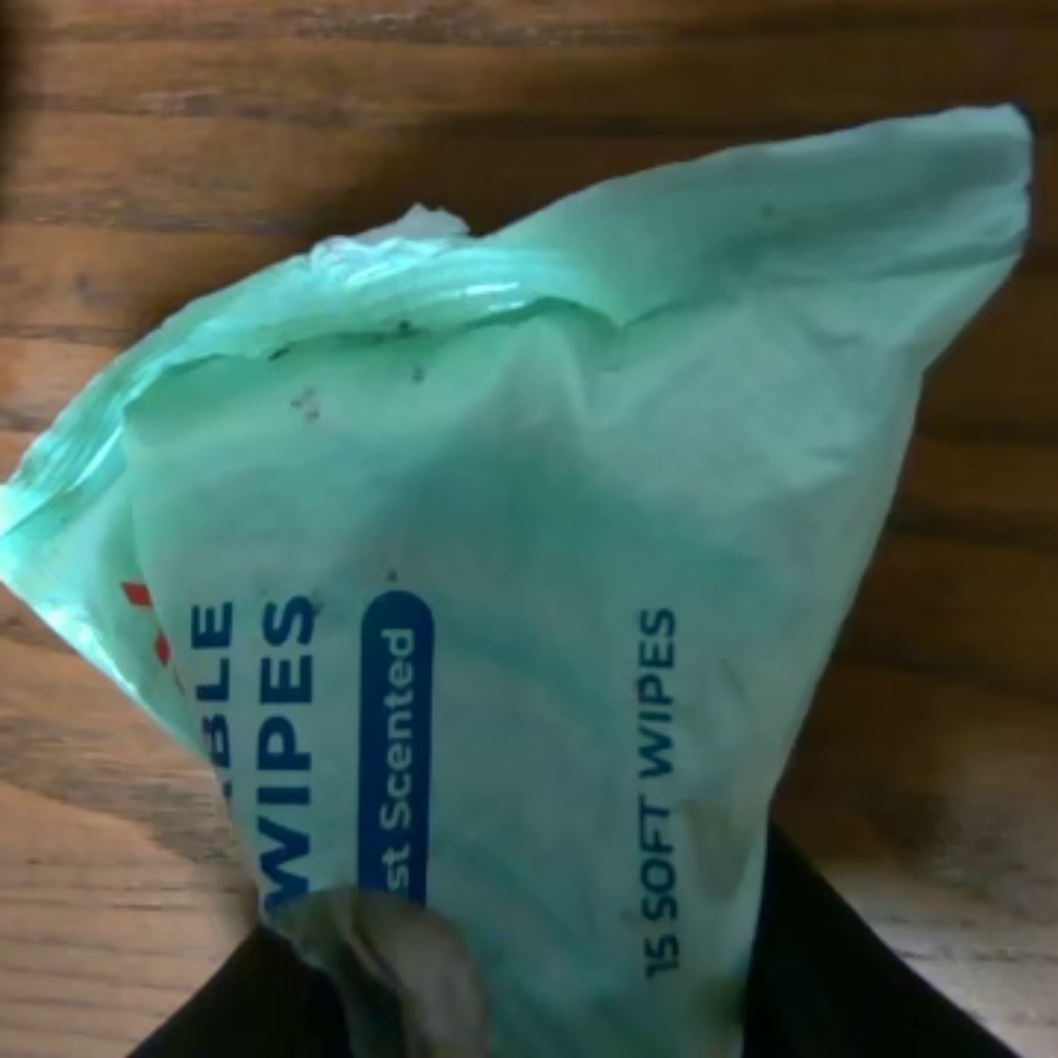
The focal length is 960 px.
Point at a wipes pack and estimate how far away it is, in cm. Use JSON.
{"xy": [442, 518], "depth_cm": 6.9}
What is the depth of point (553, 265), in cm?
7.3
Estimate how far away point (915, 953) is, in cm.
9.5
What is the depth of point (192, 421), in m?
0.08
